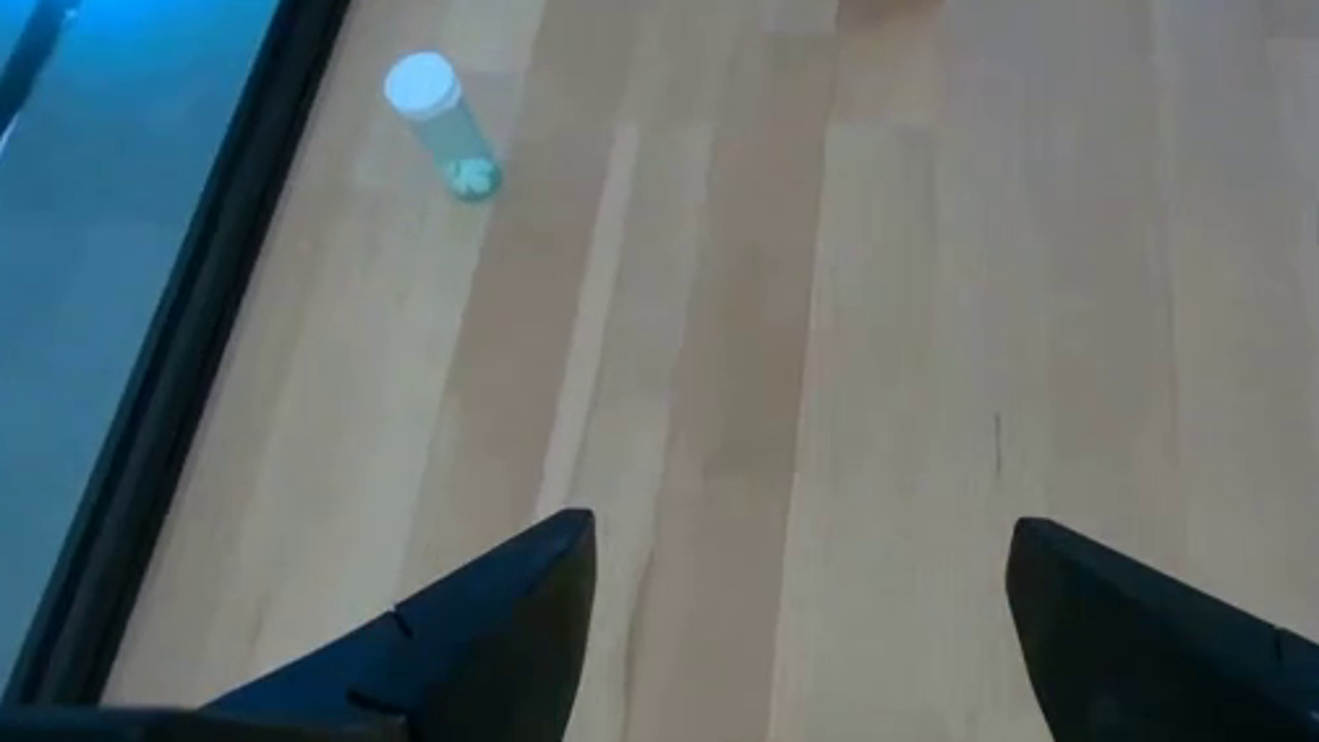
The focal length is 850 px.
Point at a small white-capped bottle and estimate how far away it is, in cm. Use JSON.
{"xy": [421, 84], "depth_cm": 31.7}
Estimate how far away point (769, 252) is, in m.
0.35
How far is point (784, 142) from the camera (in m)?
0.37
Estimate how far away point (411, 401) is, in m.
0.34
